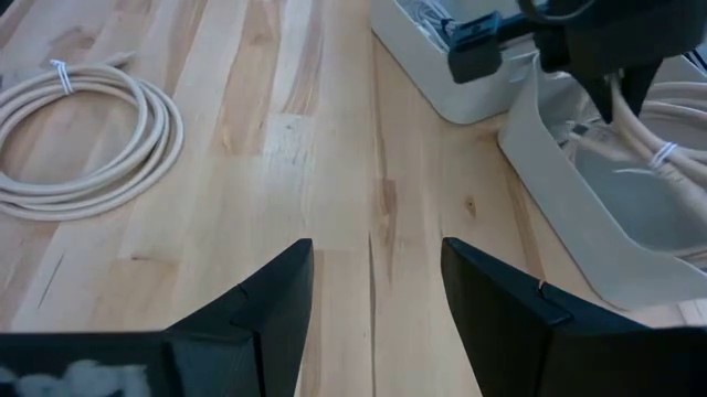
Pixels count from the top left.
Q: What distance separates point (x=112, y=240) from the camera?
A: 245 millimeters
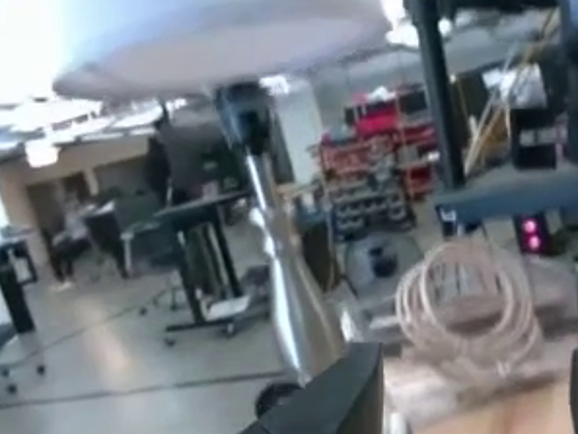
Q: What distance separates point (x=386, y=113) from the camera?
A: 4150 millimeters
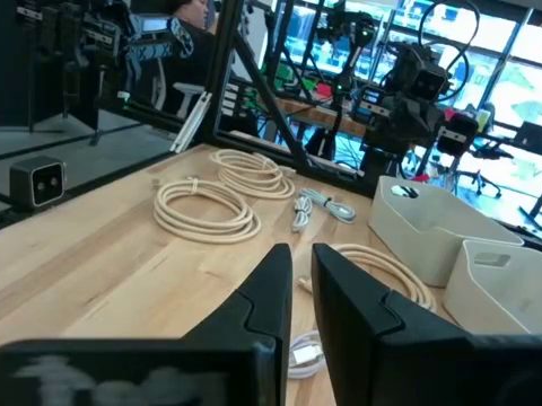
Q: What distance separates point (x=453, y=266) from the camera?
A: 456 millimeters
